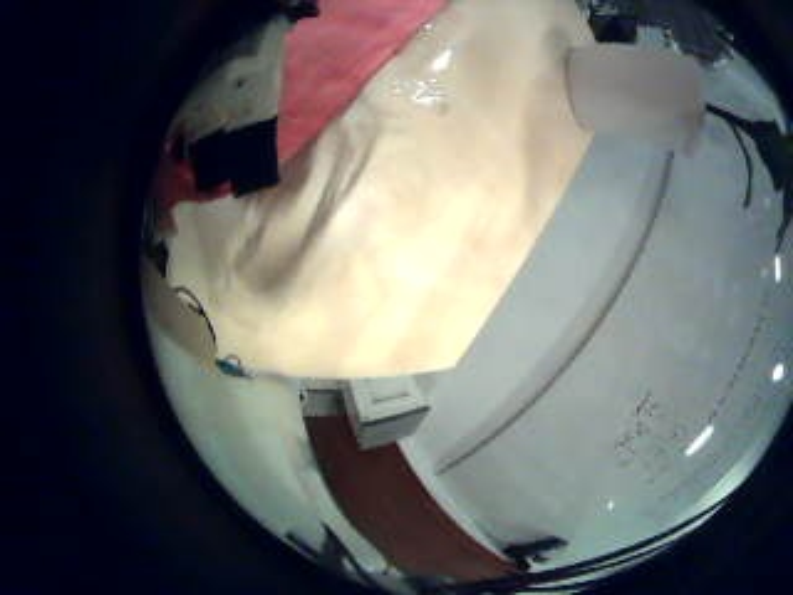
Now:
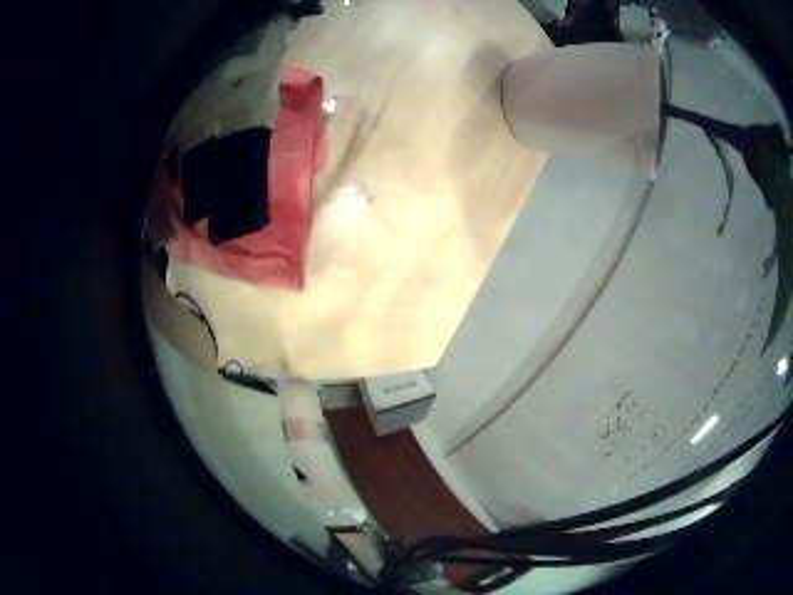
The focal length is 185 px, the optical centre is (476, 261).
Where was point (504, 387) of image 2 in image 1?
[512, 397]
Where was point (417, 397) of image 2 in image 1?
[409, 410]
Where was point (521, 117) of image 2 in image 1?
[582, 96]
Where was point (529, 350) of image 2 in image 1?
[542, 355]
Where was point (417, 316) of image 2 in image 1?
[455, 292]
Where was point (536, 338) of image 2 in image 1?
[551, 342]
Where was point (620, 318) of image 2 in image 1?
[638, 317]
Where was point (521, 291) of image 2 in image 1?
[535, 292]
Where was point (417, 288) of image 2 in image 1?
[465, 253]
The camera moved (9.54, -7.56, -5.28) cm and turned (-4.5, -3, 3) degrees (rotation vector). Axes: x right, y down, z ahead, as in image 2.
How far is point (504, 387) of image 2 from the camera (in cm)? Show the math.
Same point in image 1: (512, 397)
Lens distortion: too large to triangulate
Depth: about 81.0 cm
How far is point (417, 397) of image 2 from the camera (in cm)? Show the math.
Same point in image 1: (409, 410)
Lens distortion: too large to triangulate
Depth: about 92.1 cm
